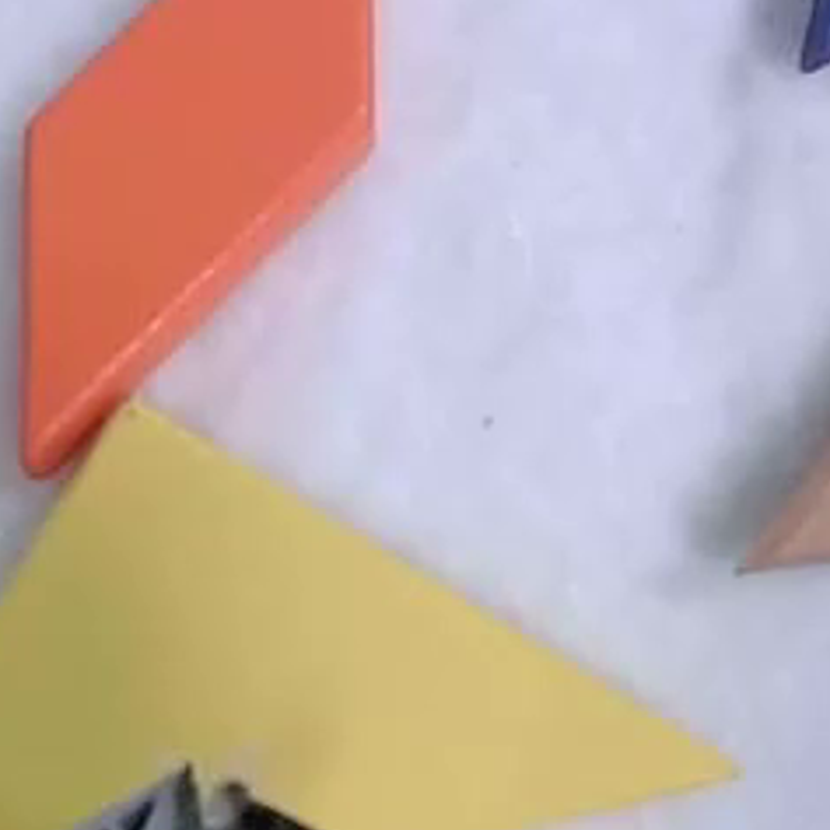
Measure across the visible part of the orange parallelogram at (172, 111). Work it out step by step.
Real span ≈ 2.6 cm
Edge pixels: (105, 45), (292, 230)
Apparent span = sqrt((292 - 105)^2 + (230 - 45)^2) = 263 px
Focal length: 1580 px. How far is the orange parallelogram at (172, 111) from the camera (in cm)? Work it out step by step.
Depth = focal length * real span / apparent span = 1580 * 2.6 / 263 = 15.6 cm
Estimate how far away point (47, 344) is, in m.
0.150
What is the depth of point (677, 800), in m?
0.151
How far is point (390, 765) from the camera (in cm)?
14.4
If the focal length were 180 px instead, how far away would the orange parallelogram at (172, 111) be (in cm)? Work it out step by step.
Depth = focal length * real span / apparent span = 180 * 2.6 / 263 = 1.8 cm
